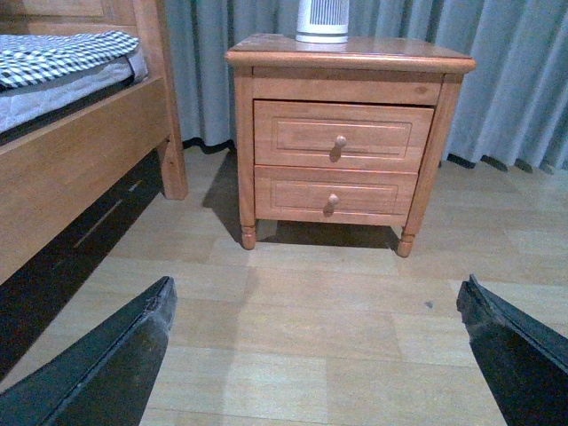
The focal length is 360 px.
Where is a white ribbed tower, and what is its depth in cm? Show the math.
Pixel: (322, 18)
Edges: (297, 21), (348, 21)
Apparent size = 348 - 297 = 51 px
Physical size: about 11.0 cm
Distance = focal length * physical size / apparent size = 360 * 11.0 / 51 = 77.6 cm
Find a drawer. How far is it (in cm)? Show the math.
Pixel: (296, 133)
Edges: (254, 132), (425, 140)
Apparent size = sqrt((425 - 254)^2 + (140 - 132)^2) = 171 px
Physical size: about 35.1 cm
Distance = focal length * physical size / apparent size = 360 * 35.1 / 171 = 73.9 cm
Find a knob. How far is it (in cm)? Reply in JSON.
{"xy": [342, 141], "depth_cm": 73.0}
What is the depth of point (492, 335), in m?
0.086
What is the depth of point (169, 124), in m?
0.930
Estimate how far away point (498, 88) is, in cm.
116.1
